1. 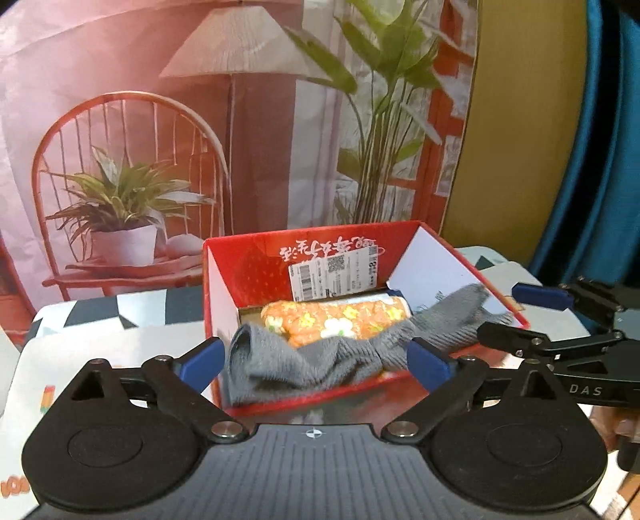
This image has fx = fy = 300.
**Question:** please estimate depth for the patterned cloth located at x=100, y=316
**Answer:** 38.1 centimeters

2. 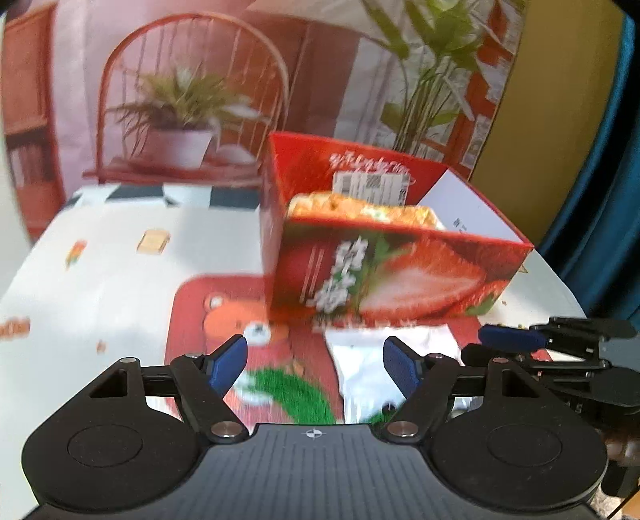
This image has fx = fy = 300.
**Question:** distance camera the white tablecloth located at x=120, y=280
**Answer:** 29.4 centimeters

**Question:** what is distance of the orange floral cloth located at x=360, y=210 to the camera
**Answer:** 36.1 centimeters

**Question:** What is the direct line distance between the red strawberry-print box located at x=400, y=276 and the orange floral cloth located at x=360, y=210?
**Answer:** 11.4 centimeters

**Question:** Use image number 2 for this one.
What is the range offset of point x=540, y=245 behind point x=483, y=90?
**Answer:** 13.1 centimeters

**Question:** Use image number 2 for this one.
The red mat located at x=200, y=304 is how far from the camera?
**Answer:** 29.9 centimeters

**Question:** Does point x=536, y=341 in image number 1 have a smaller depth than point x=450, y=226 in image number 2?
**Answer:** Yes

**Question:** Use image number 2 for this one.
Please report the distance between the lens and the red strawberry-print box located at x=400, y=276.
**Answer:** 28.5 centimeters

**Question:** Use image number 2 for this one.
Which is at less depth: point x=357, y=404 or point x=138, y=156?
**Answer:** Point x=357, y=404

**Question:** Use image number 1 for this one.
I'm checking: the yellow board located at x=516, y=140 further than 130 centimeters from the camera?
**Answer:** No

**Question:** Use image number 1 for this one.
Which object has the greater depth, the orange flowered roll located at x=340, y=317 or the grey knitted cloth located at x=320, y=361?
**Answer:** The orange flowered roll

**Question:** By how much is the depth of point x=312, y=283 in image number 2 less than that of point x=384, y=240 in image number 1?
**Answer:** 14.4 centimeters

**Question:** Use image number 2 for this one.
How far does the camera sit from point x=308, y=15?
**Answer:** 41.2 centimeters

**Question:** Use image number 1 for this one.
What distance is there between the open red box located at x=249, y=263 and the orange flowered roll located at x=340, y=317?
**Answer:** 13.3 centimeters

